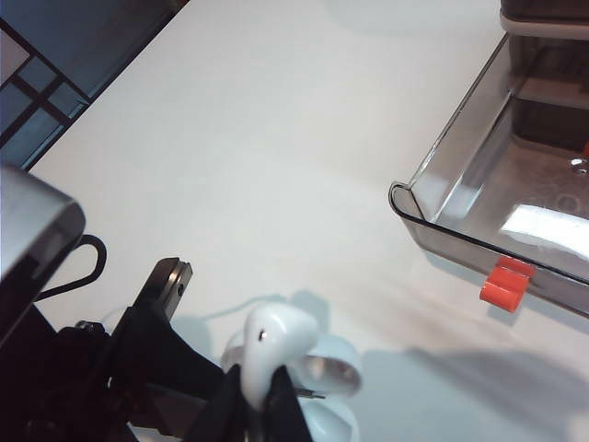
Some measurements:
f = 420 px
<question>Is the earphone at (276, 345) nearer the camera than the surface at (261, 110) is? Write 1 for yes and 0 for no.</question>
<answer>1</answer>
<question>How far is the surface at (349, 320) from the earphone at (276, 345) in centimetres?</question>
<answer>about 21.2 cm</answer>
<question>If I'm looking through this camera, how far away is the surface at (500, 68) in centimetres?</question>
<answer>about 24.5 cm</answer>
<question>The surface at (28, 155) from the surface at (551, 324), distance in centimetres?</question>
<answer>about 308.8 cm</answer>
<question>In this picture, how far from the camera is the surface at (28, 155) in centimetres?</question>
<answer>about 266.1 cm</answer>
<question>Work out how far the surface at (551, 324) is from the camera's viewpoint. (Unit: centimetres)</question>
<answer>about 23.8 cm</answer>
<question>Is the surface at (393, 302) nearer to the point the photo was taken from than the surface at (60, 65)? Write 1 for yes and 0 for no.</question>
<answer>1</answer>
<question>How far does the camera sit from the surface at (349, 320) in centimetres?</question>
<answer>about 29.3 cm</answer>
